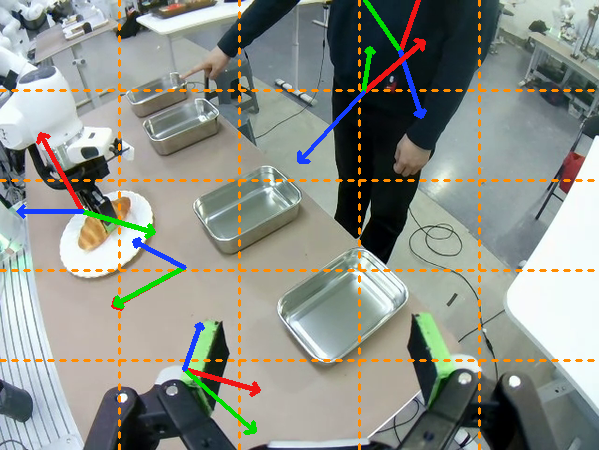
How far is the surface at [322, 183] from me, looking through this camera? Around 202.0 cm.
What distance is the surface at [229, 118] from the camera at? 169.5 cm from the camera.
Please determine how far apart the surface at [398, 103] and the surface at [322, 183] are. Approximately 123.8 cm.
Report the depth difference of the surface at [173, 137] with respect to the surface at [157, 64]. Approximately -233.0 cm.
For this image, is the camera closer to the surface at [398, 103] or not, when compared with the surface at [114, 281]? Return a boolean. false
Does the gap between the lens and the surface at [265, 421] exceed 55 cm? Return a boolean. false
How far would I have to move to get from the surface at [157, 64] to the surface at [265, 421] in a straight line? That's roughly 362.4 cm.
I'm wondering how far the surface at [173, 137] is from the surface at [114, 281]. Around 37.6 cm.
